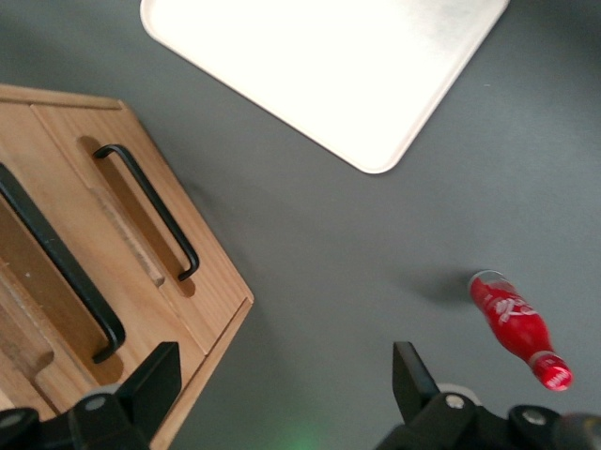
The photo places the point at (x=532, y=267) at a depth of 489mm.
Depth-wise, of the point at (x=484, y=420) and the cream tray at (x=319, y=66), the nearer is the point at (x=484, y=420).
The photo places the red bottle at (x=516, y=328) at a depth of 379mm.
